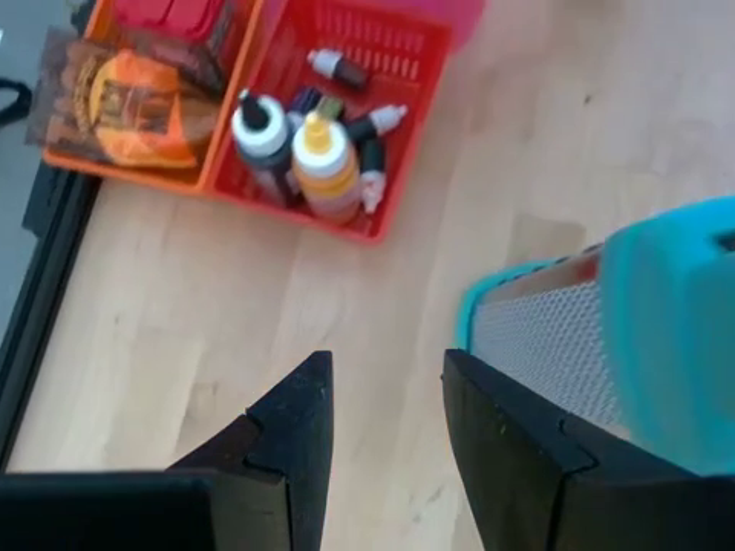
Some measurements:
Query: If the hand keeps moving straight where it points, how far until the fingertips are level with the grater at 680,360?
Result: 7 mm
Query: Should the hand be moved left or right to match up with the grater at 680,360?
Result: right
